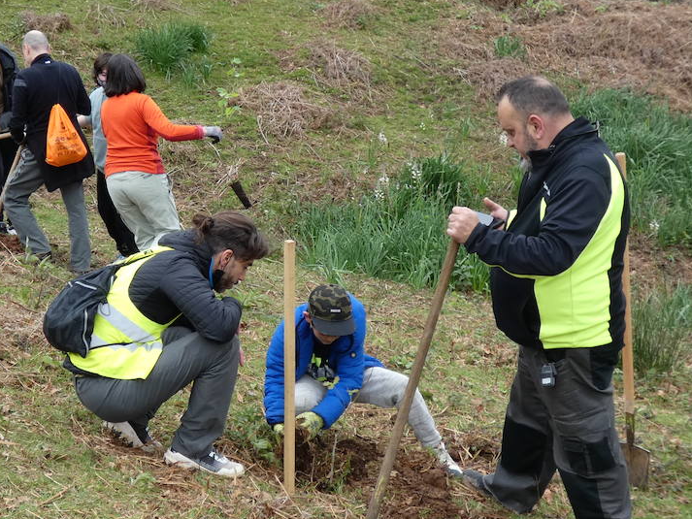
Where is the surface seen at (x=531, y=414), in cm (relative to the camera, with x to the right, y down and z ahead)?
(77, 65, 419)

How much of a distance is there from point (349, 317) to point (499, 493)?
1036 mm

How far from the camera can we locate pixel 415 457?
4.69m

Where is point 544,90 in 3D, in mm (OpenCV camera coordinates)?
(732, -631, 3704)

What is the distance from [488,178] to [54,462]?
6.39m

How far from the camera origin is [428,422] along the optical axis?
458cm

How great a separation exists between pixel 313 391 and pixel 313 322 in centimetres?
43

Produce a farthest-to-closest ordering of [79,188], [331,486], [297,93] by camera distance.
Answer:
[297,93], [79,188], [331,486]

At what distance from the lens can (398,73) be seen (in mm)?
11505

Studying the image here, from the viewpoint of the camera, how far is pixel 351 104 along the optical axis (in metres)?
10.7

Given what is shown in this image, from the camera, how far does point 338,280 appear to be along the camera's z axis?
730 centimetres

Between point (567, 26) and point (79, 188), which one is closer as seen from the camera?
point (79, 188)

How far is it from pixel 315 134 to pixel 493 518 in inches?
251

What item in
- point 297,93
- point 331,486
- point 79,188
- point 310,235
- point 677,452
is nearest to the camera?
point 331,486

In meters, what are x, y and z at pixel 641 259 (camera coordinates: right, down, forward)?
(2.53, 0.00, 8.75)

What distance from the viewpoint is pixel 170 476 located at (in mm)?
3894

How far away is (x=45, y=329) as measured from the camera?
3.92 m

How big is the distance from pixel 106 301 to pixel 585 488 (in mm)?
2064

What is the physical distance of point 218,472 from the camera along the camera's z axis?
402 cm

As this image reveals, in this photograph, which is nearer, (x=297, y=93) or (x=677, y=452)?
(x=677, y=452)

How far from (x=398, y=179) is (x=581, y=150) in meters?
5.53

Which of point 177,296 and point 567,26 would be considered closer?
point 177,296

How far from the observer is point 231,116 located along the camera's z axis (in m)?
10.1
